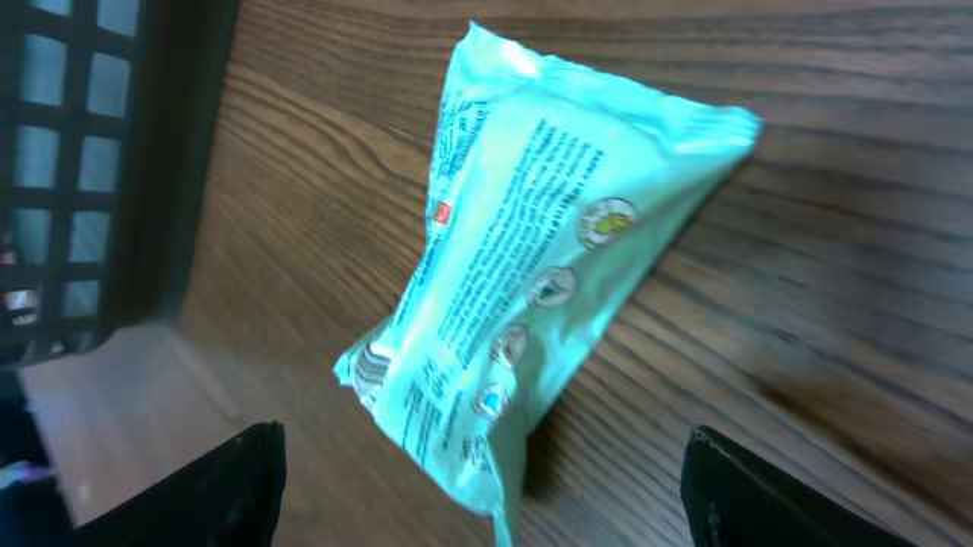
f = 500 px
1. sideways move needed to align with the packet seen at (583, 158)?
right by 2.3 centimeters
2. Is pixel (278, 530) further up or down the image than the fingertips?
down
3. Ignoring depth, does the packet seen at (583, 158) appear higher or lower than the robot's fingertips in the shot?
higher
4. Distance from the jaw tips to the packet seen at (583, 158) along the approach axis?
~4.2 centimeters
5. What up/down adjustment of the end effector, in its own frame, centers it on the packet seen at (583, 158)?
up by 4.8 centimeters
